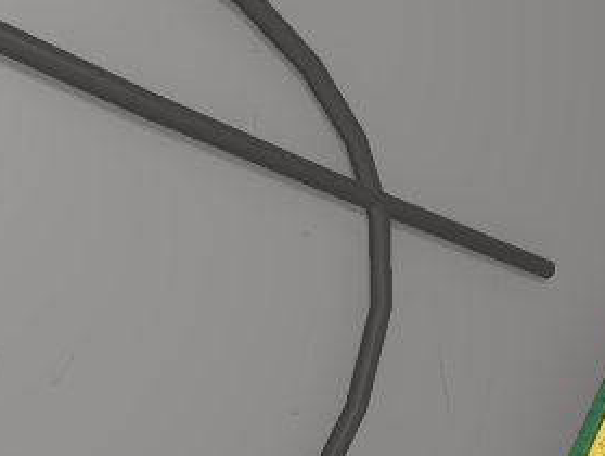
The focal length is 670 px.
Let me know the depth of the spot at (40, 452). Measure in millimetres. Leave out the unit. 145
Let me know the depth of the spot at (181, 274). Measure in millimetres. Leave out the unit. 160
Let me know the depth of the spot at (87, 385). Measure in millimetres. Leave out the unit. 150
Let me know the depth of the spot at (337, 209). Measure in millimetres. Leave out the unit. 179
Let me know the depth of the spot at (376, 137). Measure in millimetres. Leave out the unit. 185
